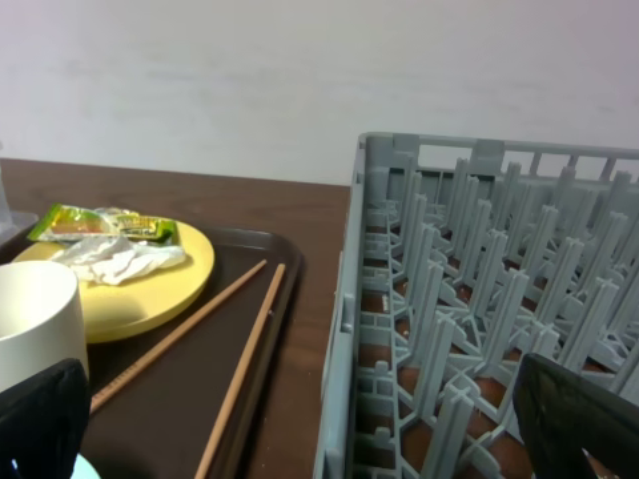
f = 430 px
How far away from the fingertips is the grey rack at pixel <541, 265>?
I'd put it at 37.5cm.
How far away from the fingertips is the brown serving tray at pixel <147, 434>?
I'd put it at 21.4cm.
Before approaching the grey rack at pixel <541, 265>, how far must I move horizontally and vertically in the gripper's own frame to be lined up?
It's 22.5cm right and 11.5cm down in the gripper's frame.
